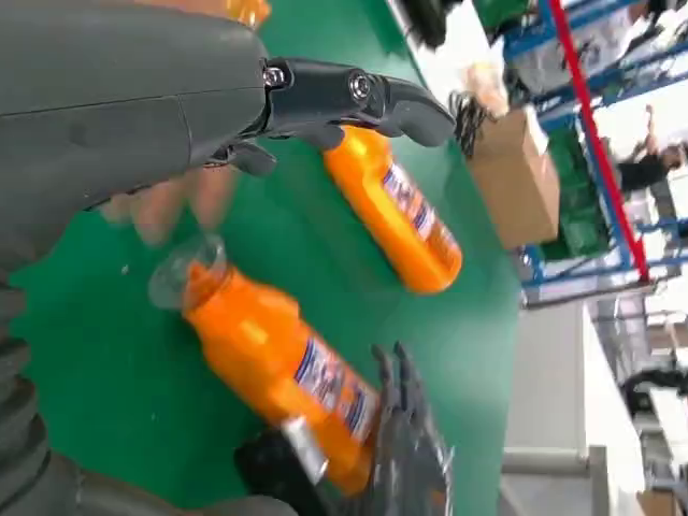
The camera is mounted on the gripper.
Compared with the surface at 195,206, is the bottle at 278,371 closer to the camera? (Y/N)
Y

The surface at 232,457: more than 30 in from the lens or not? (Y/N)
N

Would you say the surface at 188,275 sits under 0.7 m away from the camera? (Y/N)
Y

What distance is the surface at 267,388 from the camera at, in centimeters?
34.9 cm

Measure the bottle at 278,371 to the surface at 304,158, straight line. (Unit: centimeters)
28.4 cm

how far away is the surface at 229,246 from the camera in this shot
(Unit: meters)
0.426 m

